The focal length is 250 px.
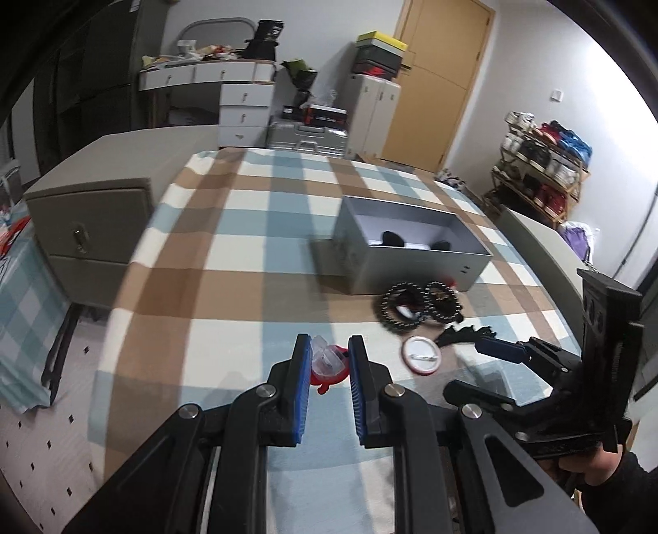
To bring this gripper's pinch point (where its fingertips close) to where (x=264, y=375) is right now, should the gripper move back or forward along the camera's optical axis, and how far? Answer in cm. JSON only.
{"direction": "forward", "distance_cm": 4.9}

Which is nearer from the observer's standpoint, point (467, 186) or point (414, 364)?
point (414, 364)

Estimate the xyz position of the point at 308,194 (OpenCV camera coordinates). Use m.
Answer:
(-0.034, -0.143, 0.400)

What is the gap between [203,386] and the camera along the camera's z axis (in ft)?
0.52

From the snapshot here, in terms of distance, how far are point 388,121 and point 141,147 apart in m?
1.59

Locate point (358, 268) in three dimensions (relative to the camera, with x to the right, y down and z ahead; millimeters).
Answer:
(28, -12, 243)

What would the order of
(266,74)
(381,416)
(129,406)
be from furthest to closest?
(266,74) → (129,406) → (381,416)

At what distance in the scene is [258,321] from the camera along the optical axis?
213 millimetres

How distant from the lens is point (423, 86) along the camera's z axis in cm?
164.1

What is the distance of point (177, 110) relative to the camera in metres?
1.29

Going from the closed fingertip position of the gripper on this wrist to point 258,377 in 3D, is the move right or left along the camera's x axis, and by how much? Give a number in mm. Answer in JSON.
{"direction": "left", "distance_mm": 54}

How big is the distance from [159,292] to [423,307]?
0.26 m

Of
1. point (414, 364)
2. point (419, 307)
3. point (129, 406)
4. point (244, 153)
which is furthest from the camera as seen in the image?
point (244, 153)

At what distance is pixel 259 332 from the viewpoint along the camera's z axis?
0.20 meters

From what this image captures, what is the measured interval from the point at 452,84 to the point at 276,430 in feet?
8.76

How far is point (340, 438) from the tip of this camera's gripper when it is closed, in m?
0.08

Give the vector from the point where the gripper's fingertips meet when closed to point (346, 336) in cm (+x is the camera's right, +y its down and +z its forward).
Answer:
(1.6, 1.5, 9.2)

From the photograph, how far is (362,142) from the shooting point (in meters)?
1.55

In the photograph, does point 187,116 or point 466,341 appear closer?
point 466,341

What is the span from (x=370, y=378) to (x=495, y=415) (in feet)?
0.34

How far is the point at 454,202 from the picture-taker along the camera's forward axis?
0.56m

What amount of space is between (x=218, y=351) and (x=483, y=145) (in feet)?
8.22

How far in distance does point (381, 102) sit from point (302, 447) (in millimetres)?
1796

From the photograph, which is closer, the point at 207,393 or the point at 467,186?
the point at 207,393

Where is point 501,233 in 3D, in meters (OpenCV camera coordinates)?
(0.425, -0.117, 0.514)

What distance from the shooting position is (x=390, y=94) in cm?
130.4

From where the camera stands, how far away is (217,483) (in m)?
0.04
